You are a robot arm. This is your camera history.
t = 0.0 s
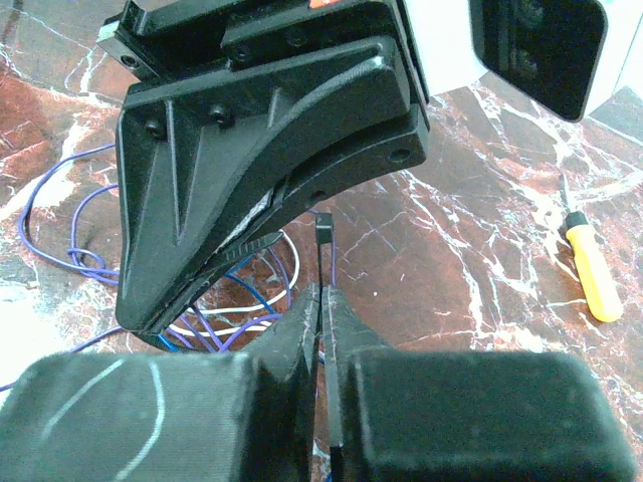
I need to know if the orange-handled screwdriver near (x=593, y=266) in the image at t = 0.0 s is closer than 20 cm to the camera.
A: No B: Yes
A: No
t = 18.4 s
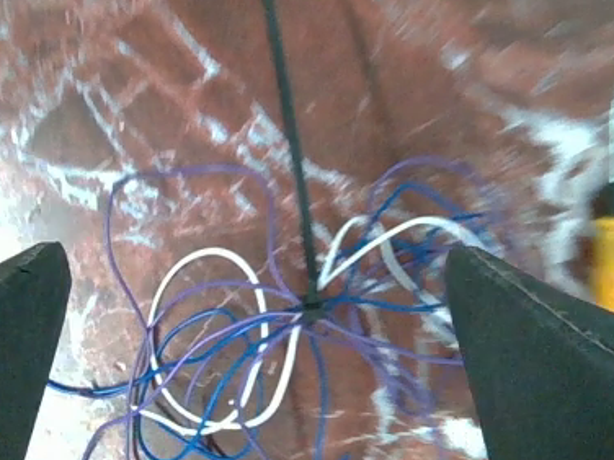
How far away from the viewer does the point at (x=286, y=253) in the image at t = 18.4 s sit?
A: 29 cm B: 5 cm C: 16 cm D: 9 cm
A: 29 cm
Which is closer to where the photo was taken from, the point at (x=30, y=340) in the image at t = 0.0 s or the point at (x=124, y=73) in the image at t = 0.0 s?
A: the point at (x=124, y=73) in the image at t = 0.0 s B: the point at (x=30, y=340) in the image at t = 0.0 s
B: the point at (x=30, y=340) in the image at t = 0.0 s
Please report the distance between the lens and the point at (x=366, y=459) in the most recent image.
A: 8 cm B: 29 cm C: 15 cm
B: 29 cm
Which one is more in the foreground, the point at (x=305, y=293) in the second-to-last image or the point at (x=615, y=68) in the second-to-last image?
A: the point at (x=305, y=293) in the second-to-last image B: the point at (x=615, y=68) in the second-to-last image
B: the point at (x=615, y=68) in the second-to-last image
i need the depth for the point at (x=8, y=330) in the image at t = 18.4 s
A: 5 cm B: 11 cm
B: 11 cm
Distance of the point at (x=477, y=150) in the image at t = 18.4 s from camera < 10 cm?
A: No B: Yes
A: No
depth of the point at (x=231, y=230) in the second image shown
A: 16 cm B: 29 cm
B: 29 cm
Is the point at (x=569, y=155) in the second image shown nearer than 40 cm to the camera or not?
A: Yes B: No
A: Yes
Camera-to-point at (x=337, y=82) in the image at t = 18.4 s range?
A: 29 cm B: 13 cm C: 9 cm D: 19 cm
A: 29 cm
